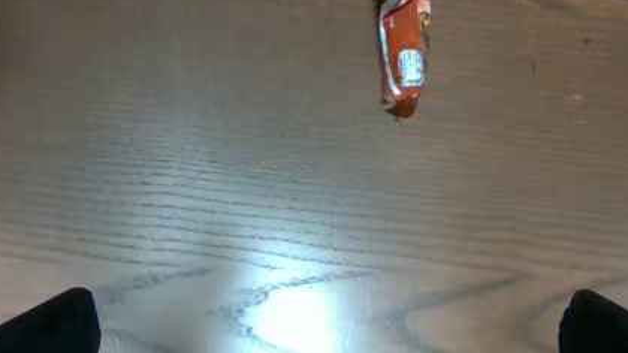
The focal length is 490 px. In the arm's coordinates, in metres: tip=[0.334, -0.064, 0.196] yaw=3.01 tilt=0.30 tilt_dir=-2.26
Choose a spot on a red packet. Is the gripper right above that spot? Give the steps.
Red packet: at (408, 36)
Spot straight below the gripper: (271, 132)
Offset right in the picture ≈ 0.069 m
Offset up in the picture ≈ 0.057 m
Picture right, in the arm's axes = (cos(yaw), sin(yaw)) = (cos(3.01), sin(3.01)) = (-0.991, 0.131)
Picture up, in the arm's axes = (-sin(yaw), cos(yaw)) = (-0.131, -0.991)
Move = offset right × picture right + offset up × picture up = 0.069 × (-0.991, 0.131) + 0.057 × (-0.131, -0.991) = (-0.076, -0.047) m
New position = tip + move = (0.334, -0.064) + (-0.076, -0.047) = (0.258, -0.111) m
Distance to move = √((-0.076)² + (-0.047)²) = 0.089 m
Lined up (within 0.02 m)? 0.089 ≥ 0.02, so no
